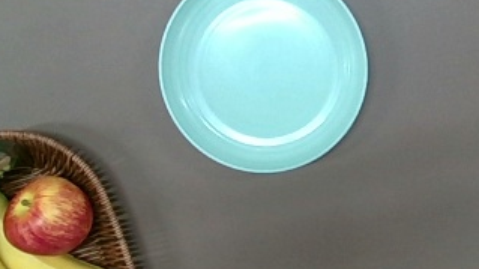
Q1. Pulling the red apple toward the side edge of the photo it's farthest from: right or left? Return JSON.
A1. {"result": "right"}

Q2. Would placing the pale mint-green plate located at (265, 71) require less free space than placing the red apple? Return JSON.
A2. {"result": "no"}

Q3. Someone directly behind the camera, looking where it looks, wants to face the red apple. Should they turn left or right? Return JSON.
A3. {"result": "left"}

